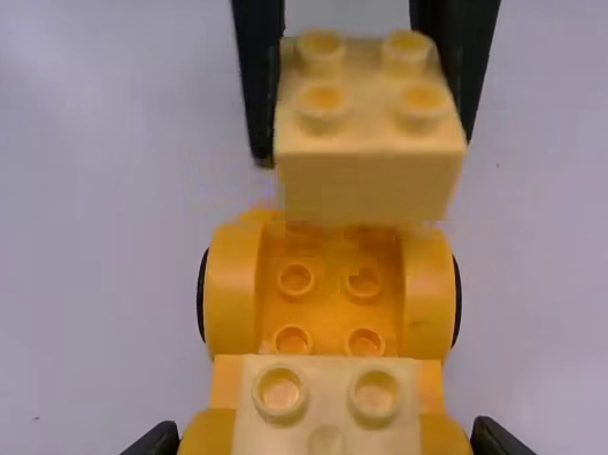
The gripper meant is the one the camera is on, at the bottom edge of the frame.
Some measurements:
[request] How long is a straight line from the fingertips to the block @ (x=371, y=146)?
(a) 3.2 cm
(b) 6.1 cm
[reply] b
